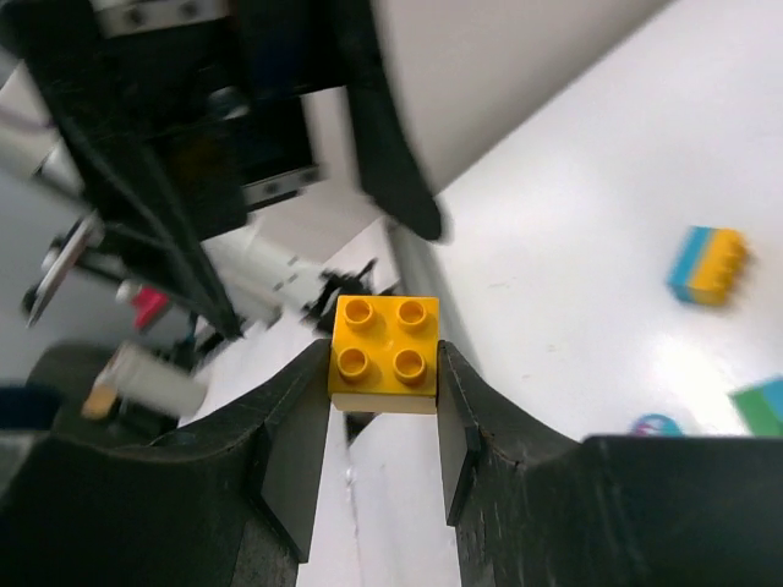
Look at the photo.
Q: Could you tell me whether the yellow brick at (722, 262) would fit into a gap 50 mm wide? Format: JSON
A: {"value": true}
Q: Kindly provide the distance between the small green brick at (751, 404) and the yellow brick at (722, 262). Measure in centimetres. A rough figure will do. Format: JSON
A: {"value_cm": 13}
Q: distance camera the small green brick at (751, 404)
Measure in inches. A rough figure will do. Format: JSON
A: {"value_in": 14}
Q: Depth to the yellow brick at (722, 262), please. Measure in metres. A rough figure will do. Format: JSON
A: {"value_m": 0.41}
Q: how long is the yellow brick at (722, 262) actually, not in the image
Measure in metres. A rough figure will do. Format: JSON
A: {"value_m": 0.07}
